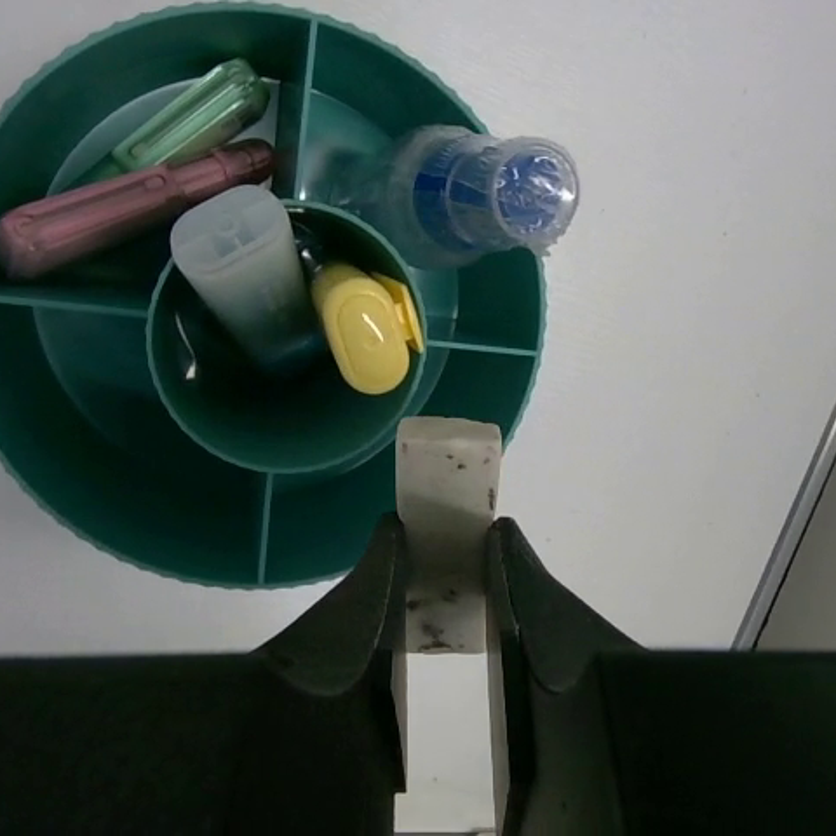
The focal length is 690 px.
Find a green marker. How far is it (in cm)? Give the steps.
Location: (190, 115)
Endpoints: (126, 172), (259, 77)
Size in pixels = √((259 − 126)² + (172 − 77)²) = 163 px
Real size ≈ 4.5 cm
Depth = focal length × real size ÷ size in pixels = 690 × 4.5 ÷ 163 = 19.0 cm
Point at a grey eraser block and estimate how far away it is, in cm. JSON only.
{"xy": [448, 481], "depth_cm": 12.9}
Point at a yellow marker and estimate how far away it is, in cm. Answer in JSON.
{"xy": [361, 331], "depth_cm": 13.3}
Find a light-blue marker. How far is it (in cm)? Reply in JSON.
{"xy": [251, 279], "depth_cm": 13.9}
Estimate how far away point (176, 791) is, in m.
0.03
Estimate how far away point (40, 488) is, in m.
0.17
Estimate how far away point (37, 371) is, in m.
0.20
